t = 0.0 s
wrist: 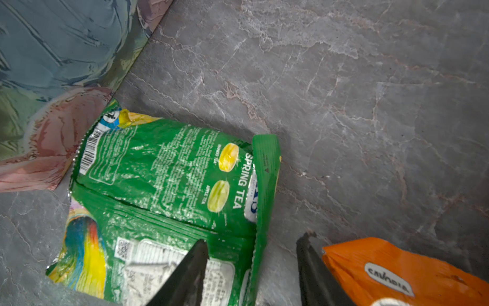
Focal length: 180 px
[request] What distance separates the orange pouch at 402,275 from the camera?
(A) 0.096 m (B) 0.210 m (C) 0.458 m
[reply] (A)
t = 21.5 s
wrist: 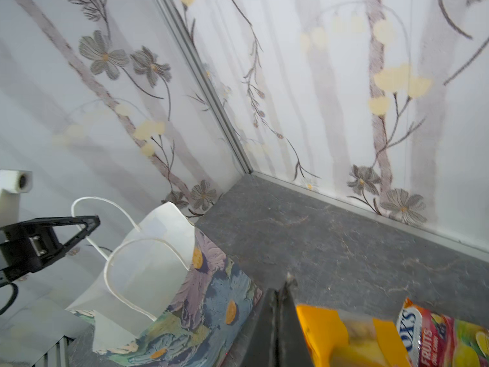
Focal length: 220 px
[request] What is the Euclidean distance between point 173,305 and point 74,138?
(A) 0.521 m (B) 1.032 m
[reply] (A)
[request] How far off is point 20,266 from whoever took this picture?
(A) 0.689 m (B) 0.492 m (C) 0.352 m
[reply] (C)
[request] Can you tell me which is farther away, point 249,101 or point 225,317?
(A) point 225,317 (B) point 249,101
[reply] (B)
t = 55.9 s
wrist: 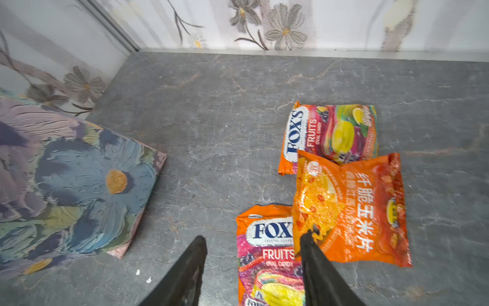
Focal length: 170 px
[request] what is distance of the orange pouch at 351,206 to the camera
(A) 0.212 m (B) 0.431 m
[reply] (A)
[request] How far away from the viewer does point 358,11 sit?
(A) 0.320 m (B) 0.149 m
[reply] (A)
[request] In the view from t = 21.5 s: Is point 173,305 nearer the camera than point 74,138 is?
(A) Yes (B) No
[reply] (A)
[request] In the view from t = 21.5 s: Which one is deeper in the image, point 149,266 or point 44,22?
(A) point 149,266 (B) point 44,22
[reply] (B)
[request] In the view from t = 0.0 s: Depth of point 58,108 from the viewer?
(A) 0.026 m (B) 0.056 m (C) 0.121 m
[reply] (C)
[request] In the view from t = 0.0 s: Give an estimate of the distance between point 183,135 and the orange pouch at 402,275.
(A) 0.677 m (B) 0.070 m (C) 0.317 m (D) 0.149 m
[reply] (D)
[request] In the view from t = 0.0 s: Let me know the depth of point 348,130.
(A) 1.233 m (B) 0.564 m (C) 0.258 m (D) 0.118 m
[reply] (D)
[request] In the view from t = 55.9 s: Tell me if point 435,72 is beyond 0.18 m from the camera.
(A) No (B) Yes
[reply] (B)
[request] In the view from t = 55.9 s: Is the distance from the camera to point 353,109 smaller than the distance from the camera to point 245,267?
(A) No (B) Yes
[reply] (A)
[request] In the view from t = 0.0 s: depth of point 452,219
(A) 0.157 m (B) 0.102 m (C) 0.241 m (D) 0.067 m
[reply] (B)
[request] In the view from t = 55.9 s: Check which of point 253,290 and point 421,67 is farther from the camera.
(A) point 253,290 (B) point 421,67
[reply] (B)
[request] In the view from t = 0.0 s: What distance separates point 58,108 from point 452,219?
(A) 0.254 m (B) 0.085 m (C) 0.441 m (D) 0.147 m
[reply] (A)
